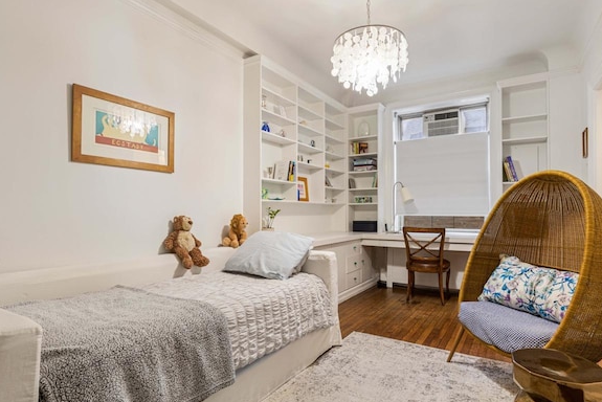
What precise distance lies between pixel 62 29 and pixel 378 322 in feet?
10.2

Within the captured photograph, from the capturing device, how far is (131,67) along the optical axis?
2.34 meters

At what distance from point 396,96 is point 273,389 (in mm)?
4026

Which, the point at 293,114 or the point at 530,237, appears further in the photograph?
the point at 293,114

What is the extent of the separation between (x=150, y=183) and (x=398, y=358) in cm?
209

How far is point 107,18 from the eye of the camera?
2.20 metres

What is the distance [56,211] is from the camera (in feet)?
6.35

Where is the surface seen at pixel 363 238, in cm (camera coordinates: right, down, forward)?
(75, 45, 411)

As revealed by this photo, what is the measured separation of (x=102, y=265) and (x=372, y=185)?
3526 millimetres

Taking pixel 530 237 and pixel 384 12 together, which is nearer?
pixel 530 237

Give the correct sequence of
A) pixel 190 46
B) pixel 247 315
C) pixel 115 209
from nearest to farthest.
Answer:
pixel 247 315 → pixel 115 209 → pixel 190 46

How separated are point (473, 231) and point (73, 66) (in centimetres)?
412

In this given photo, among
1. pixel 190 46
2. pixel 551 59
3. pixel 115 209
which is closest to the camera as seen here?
pixel 115 209

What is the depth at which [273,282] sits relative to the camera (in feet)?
7.00

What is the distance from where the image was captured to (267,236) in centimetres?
257

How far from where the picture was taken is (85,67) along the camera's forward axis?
2.08 metres

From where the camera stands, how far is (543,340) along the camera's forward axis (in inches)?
62.9

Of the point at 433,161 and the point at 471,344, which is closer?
the point at 471,344

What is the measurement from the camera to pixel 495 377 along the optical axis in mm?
2008

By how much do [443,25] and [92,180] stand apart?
3183 millimetres

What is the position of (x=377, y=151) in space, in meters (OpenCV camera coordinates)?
(1.04, -0.68, 4.69)

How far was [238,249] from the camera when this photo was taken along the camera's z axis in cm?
256

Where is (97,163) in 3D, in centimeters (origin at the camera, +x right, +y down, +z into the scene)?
(-126, -23, 212)
